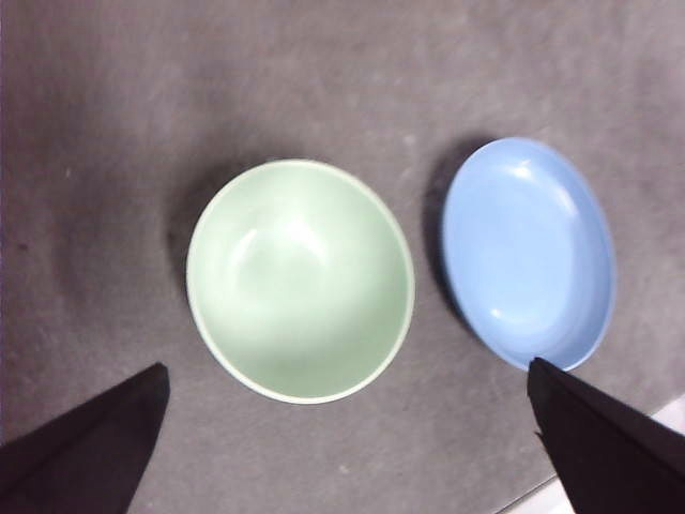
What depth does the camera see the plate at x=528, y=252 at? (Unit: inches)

The depth is 17.2 inches.

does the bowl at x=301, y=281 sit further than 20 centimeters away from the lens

yes

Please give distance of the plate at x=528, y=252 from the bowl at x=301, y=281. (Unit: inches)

Somewhere around 8.8 inches.

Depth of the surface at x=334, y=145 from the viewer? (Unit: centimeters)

I'd say 36.0 centimeters.

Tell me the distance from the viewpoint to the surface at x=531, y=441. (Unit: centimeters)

The depth is 40.5 centimeters.

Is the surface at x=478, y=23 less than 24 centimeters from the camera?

no

